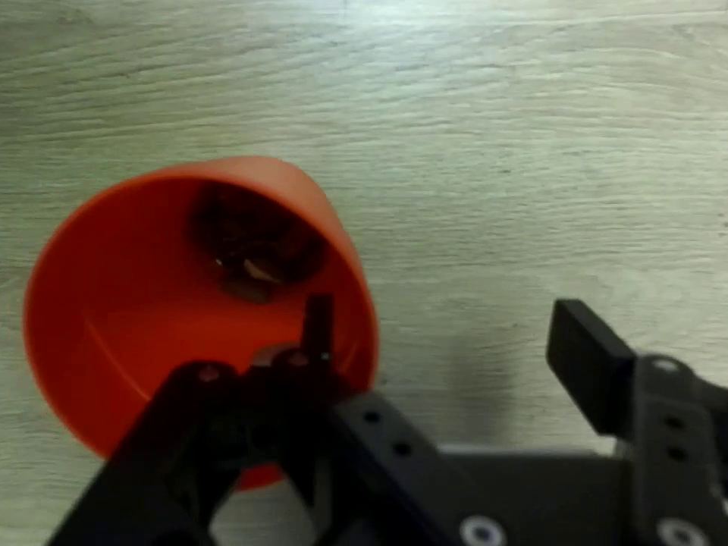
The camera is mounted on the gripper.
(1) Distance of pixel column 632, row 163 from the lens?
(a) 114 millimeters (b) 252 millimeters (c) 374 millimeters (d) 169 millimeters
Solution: b
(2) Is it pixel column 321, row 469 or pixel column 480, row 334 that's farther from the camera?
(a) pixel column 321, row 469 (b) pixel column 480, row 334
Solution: b
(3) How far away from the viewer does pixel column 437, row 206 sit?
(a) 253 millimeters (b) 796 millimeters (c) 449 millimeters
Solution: a
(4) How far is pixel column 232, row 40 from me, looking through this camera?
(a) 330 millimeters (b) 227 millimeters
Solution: b
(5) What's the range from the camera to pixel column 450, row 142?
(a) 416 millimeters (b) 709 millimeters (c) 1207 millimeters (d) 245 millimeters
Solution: d
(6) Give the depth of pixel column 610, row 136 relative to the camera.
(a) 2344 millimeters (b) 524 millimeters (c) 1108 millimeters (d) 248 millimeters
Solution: d
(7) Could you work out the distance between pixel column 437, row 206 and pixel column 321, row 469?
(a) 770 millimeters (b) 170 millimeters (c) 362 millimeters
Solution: b
